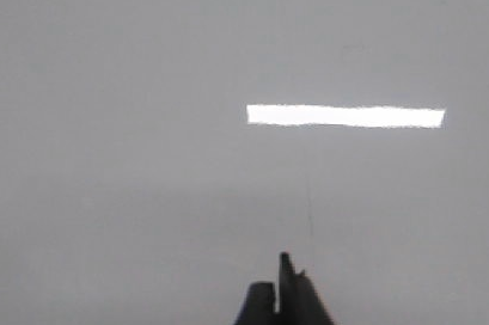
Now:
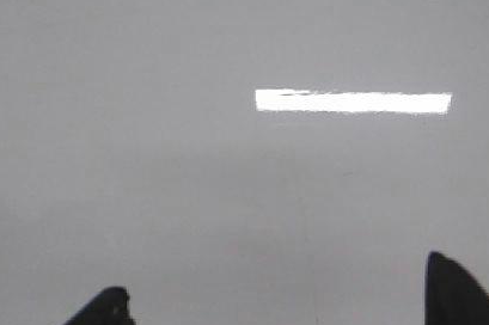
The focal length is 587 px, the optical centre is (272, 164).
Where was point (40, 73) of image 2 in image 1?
out of view
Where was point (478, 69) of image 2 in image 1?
out of view
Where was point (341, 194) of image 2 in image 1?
[340, 70]
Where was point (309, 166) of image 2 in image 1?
[303, 38]
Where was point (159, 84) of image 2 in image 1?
out of view
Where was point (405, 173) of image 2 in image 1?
[415, 46]
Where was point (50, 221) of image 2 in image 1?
[4, 103]
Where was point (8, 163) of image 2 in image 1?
out of view
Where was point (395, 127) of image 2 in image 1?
out of view
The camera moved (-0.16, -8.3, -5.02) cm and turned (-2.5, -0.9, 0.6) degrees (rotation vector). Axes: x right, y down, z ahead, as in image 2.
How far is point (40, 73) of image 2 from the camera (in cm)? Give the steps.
In image 1: out of view, so can't triangulate
Depth by eye: about 36.8 cm
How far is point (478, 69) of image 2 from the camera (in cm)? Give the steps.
In image 1: out of view, so can't triangulate
Depth by eye: about 35.4 cm
